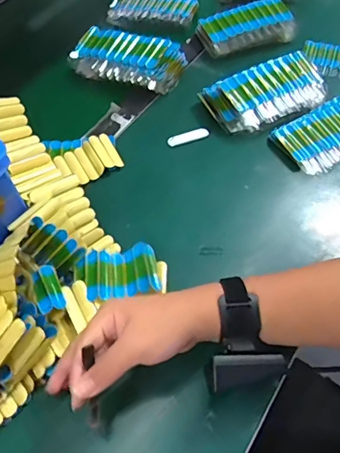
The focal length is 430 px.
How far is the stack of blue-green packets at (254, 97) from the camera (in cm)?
65.6
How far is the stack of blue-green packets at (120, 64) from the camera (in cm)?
70.8
